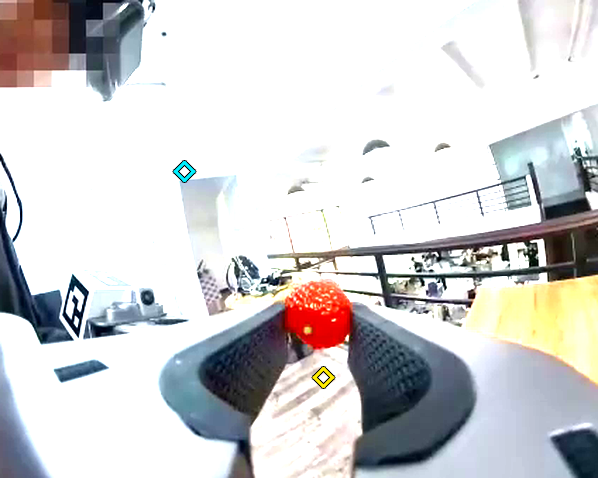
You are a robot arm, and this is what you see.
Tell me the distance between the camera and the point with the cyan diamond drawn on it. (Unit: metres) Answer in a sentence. From the look of it, the point with the cyan diamond drawn on it is 2.53 metres from the camera.
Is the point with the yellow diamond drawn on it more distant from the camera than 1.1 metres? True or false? True
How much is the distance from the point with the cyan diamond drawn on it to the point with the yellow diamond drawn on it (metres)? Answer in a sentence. Measured point to point, the point with the cyan diamond drawn on it and the point with the yellow diamond drawn on it are 2.73 metres apart.
